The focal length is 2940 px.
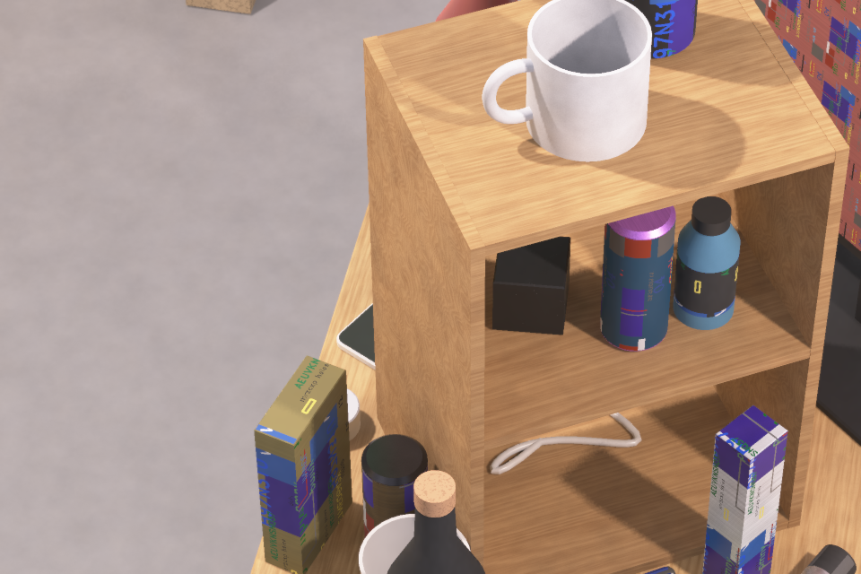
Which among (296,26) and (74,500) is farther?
(296,26)

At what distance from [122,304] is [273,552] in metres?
1.159

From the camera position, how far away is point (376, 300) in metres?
2.425

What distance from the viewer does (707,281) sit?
7.442ft

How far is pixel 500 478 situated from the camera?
2488 mm

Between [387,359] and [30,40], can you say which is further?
[30,40]

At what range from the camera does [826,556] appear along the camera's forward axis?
2.402m

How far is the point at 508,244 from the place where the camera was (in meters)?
2.084

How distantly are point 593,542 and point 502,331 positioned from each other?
233 mm

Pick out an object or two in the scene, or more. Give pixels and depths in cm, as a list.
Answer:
- can (638,279): 223.0 cm
- mug (578,100): 208.8 cm

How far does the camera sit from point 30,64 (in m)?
3.833

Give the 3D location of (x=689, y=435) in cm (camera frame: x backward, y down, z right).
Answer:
(-251.8, 12.7, 22.1)

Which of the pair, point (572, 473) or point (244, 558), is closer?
point (572, 473)

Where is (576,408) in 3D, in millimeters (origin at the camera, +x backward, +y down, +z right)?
(-2257, 93, 112)

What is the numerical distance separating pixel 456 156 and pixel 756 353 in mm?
317

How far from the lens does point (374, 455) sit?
2.347m

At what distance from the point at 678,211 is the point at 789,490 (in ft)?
0.822

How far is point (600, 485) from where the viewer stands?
2482 millimetres
